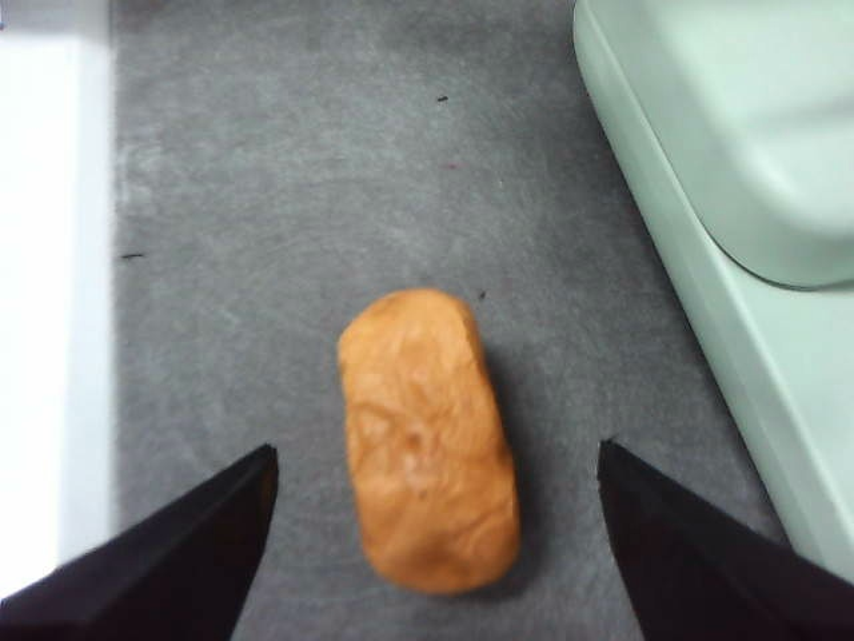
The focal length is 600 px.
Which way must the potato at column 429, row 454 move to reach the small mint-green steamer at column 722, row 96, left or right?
right
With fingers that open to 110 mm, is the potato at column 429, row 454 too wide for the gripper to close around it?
no
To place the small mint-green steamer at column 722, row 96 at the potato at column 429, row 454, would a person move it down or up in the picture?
down
